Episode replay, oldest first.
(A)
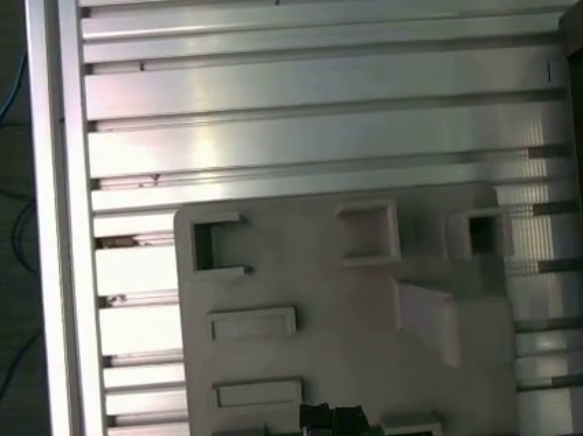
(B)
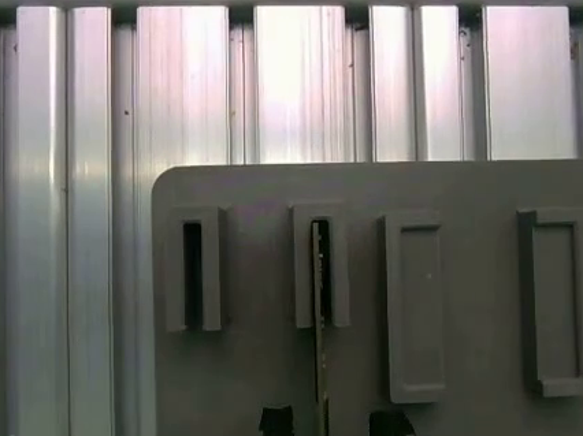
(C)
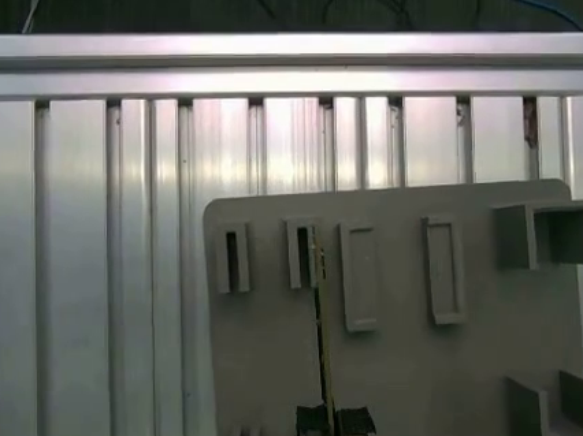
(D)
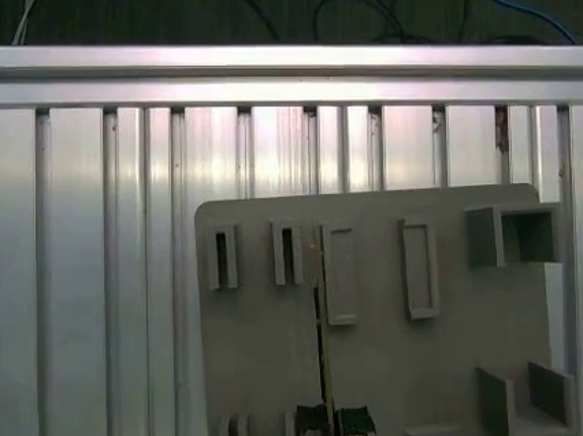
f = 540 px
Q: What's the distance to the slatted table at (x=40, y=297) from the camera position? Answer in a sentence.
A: By my estimate, the slatted table at (x=40, y=297) is 320mm from the camera.
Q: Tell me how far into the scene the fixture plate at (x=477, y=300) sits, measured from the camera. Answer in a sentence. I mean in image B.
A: The range from the camera to the fixture plate at (x=477, y=300) is 175mm.
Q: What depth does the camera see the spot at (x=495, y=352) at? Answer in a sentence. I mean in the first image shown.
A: Seen from the camera, the spot at (x=495, y=352) lies at a depth of 220mm.
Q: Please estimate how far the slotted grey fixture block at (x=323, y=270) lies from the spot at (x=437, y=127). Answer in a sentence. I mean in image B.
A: The direct distance between the slotted grey fixture block at (x=323, y=270) and the spot at (x=437, y=127) works out to 68mm.
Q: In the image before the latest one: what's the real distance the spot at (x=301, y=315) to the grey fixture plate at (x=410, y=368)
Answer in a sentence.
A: The spot at (x=301, y=315) and the grey fixture plate at (x=410, y=368) are 67mm apart.
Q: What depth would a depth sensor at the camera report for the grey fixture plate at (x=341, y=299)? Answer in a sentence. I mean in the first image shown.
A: Looking through the camera, the grey fixture plate at (x=341, y=299) is about 357mm away.
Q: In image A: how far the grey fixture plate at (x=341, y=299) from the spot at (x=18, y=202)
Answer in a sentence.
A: Taking depth into account, the grey fixture plate at (x=341, y=299) and the spot at (x=18, y=202) are 1054mm apart.
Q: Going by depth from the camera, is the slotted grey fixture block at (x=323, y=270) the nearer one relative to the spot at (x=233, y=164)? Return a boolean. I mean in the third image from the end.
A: true
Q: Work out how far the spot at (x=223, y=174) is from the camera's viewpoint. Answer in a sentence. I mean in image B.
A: The spot at (x=223, y=174) sits 175mm from the camera.
